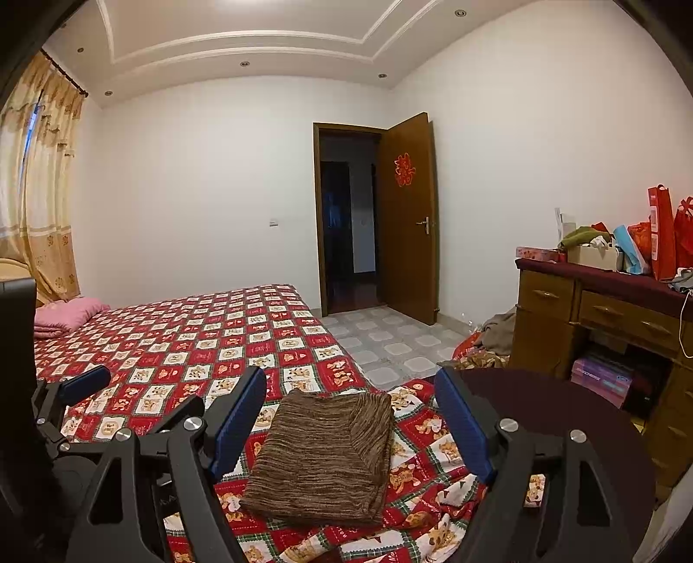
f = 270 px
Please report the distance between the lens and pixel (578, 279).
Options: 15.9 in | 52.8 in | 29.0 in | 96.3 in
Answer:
29.0 in
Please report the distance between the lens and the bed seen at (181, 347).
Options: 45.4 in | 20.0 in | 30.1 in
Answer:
30.1 in
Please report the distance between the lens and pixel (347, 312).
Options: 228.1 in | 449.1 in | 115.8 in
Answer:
115.8 in
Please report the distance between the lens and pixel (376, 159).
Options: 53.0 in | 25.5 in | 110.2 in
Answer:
110.2 in
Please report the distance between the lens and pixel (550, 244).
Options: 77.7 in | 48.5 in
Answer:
48.5 in
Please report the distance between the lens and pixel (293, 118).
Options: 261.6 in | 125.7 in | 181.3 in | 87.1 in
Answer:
87.1 in
